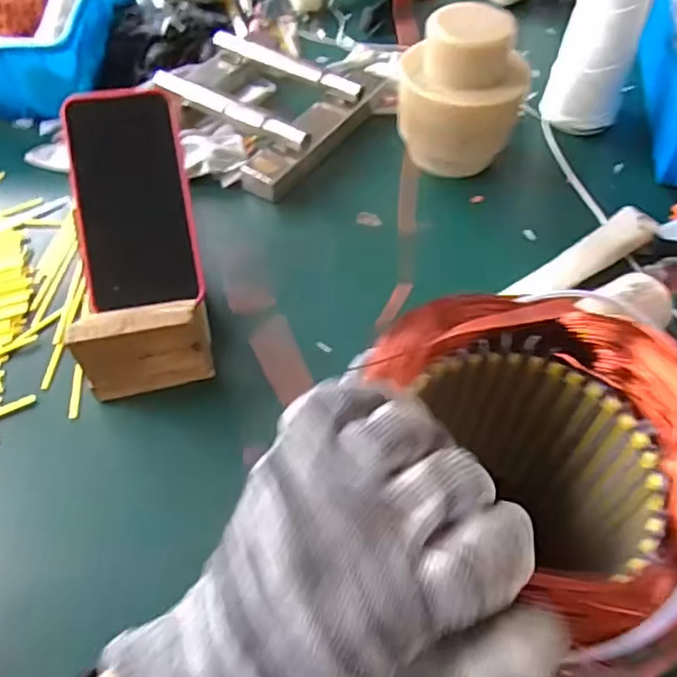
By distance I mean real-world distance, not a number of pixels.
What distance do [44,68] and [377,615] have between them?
2.054ft

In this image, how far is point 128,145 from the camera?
45.0 cm

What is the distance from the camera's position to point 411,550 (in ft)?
0.53

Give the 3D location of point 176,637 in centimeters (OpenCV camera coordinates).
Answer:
(-5.4, 9.9, 20.1)

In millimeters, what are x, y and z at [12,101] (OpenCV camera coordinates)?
(-332, -241, 621)

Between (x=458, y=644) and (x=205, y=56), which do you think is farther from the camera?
(x=205, y=56)

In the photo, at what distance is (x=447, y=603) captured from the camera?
6.16 inches

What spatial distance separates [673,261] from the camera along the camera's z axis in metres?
0.50

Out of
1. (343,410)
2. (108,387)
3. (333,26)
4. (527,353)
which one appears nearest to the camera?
(343,410)

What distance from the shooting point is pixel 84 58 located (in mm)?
645

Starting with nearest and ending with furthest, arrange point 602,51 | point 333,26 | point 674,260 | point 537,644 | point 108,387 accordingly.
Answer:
point 537,644 → point 108,387 → point 674,260 → point 602,51 → point 333,26

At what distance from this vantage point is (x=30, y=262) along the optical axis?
1.660 ft

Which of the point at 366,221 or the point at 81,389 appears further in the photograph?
the point at 366,221

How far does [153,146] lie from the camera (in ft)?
1.50

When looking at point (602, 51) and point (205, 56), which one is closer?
point (602, 51)

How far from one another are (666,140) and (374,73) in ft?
0.97

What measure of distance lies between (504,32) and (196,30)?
0.36 metres

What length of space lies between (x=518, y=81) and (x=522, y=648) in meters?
0.49

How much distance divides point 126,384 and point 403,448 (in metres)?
0.28

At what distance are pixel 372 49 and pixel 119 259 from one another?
419 mm

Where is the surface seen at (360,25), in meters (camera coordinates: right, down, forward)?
(0.026, -0.377, 0.732)

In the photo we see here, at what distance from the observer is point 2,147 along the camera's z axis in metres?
0.60

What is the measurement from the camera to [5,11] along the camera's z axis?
0.67 meters
